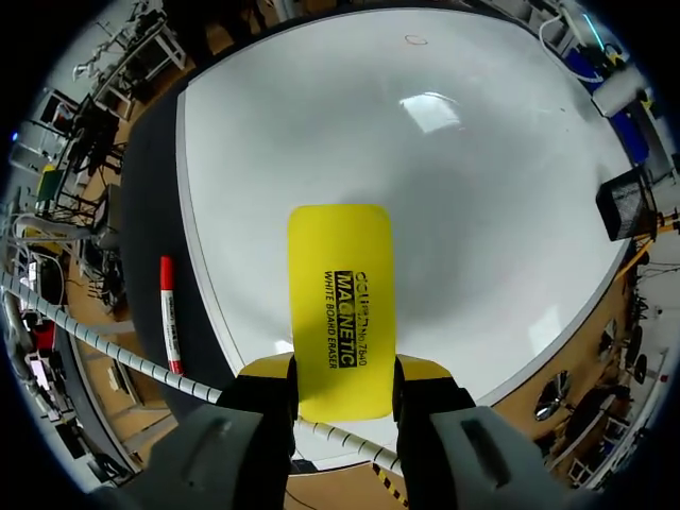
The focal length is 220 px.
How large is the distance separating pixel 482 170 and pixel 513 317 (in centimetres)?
13.8

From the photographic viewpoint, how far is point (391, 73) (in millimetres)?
187

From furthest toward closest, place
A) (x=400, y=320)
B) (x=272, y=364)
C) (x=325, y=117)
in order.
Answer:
(x=325, y=117) → (x=400, y=320) → (x=272, y=364)

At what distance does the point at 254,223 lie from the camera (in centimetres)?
18.3

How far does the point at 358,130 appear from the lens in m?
0.183

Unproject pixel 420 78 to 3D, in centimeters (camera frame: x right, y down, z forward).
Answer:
(8.6, -21.0, 18.4)

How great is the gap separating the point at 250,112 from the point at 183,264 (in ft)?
0.605

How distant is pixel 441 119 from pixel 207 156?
0.253 meters

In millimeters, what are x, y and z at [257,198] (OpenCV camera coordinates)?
(-79, -56, 185)

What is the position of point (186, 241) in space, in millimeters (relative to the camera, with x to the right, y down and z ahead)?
(-168, -20, 193)

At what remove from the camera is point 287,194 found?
18.3 cm

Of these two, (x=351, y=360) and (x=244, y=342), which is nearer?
(x=351, y=360)

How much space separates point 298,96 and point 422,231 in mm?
195

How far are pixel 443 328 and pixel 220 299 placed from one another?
0.195 m

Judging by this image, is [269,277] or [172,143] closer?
[269,277]

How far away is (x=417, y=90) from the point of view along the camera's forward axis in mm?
183

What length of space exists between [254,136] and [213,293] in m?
0.163

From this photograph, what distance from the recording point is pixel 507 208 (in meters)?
0.164

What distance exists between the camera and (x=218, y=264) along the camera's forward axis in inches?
7.22

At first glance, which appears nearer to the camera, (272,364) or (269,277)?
(272,364)

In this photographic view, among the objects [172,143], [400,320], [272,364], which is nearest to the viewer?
[272,364]

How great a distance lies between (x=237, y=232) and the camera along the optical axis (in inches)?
7.25

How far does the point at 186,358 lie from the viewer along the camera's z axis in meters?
0.184
